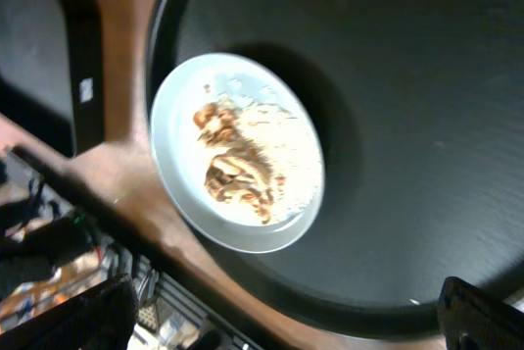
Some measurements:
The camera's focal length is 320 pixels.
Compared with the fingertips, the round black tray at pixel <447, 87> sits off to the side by 10 centimeters to the right.
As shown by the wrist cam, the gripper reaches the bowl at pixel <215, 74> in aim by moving up.
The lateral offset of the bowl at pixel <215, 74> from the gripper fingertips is 6 centimeters to the left.
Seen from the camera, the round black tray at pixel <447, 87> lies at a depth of 21 centimeters.
